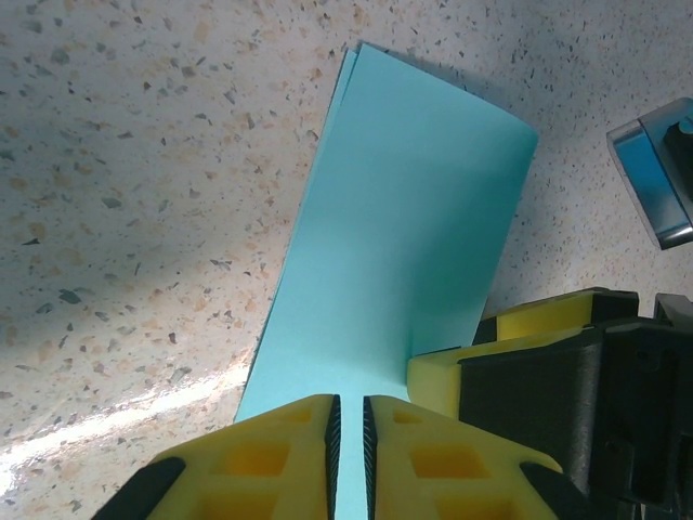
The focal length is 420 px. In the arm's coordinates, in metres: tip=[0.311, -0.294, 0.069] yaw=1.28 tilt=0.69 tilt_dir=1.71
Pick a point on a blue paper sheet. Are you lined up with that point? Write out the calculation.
Blue paper sheet: pixel (422, 165)
Going straight down, the gripper lands at: (247, 334)
Offset right in the image ≈ 0.066 m
Offset up in the image ≈ 0.055 m
Image right, in the arm's axes = (cos(yaw), sin(yaw)) = (cos(1.28), sin(1.28)) = (0.287, 0.958)
Image up, in the arm's axes = (-sin(yaw), cos(yaw)) = (-0.958, 0.287)
Move = offset right · image right + offset up · image up = 0.066 · (0.287, 0.958) + 0.055 · (-0.958, 0.287) = (-0.034, 0.079) m
Goal = tip + move = (0.311, -0.294) + (-0.034, 0.079) = (0.277, -0.215) m
Distance to move = √((-0.034)² + 0.079²) = 0.086 m
Lined up (within 0.02 m)? 0.086 ≥ 0.02, so no
